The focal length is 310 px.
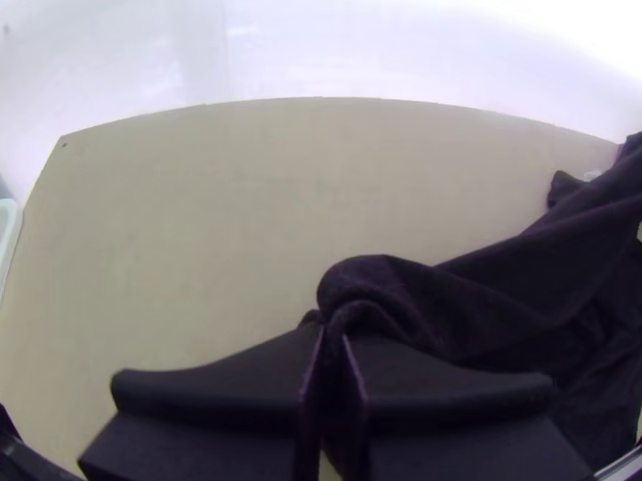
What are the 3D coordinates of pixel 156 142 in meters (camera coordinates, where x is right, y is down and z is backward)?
(-0.182, -0.109, -0.302)

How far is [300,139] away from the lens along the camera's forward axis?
0.313m

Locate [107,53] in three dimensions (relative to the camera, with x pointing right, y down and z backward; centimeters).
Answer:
(-32.8, -28.6, -33.1)

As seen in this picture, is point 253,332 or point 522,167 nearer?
point 253,332

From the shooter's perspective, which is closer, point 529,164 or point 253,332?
point 253,332

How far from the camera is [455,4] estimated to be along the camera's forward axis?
0.346 meters

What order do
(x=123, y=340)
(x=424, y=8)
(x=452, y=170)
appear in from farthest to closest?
(x=424, y=8) > (x=452, y=170) > (x=123, y=340)

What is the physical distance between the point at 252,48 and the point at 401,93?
0.844ft

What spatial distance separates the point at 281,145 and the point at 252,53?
0.697ft

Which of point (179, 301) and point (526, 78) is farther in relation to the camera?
point (526, 78)

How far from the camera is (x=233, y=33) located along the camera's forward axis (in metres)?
0.364

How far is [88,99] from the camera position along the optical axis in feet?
1.252

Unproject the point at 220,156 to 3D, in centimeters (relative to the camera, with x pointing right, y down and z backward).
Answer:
(-10.0, -8.3, -29.2)

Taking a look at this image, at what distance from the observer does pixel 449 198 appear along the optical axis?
0.934 feet

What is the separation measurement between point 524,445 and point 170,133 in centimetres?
37.6

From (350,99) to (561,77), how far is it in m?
0.503

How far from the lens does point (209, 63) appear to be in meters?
0.397

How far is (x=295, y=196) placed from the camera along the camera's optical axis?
0.887ft

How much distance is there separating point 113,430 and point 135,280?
0.698ft

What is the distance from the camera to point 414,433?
0.039 meters

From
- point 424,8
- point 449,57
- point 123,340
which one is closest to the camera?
point 123,340

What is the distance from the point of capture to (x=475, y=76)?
0.458m

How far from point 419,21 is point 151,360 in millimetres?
530
